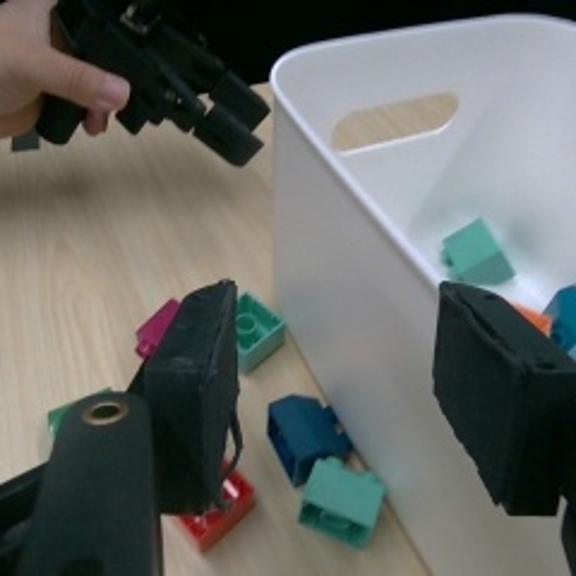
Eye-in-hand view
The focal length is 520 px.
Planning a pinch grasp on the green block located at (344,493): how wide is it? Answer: around 3.2 centimetres
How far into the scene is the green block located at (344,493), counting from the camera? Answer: around 21.8 centimetres
